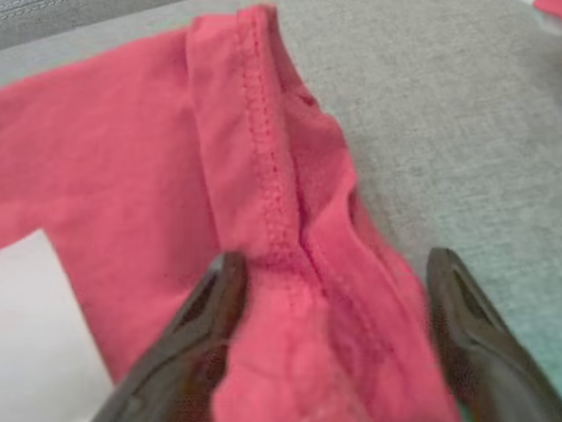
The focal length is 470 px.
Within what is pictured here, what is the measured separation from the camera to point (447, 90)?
5.28 inches

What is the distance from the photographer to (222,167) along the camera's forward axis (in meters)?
0.10

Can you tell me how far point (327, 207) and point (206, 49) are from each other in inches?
1.78

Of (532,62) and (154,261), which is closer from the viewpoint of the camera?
(154,261)

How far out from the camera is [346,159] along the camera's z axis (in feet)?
0.35

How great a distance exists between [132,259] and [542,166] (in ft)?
0.32

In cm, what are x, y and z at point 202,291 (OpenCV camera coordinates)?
(-1.5, 1.6, 9.4)

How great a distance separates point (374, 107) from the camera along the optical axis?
0.14 meters

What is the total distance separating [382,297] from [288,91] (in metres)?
0.06

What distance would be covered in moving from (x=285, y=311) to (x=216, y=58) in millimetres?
58

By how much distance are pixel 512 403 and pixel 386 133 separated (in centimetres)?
8.0

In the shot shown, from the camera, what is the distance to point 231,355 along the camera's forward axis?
86 millimetres

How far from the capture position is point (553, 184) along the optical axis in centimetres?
10.5

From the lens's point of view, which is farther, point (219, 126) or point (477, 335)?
point (219, 126)

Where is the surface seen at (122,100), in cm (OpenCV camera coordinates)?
(-3.8, -2.7, 12.0)

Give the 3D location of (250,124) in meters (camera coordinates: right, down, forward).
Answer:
(-0.007, -0.019, 0.104)

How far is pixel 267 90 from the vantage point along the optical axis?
0.10 metres

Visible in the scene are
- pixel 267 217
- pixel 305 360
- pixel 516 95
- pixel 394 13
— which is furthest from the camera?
pixel 394 13

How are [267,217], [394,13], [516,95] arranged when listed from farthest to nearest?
[394,13], [516,95], [267,217]

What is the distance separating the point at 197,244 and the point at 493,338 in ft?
0.21

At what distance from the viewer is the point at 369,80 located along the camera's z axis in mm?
145

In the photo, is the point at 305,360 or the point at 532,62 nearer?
the point at 305,360

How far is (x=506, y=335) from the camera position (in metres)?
0.08
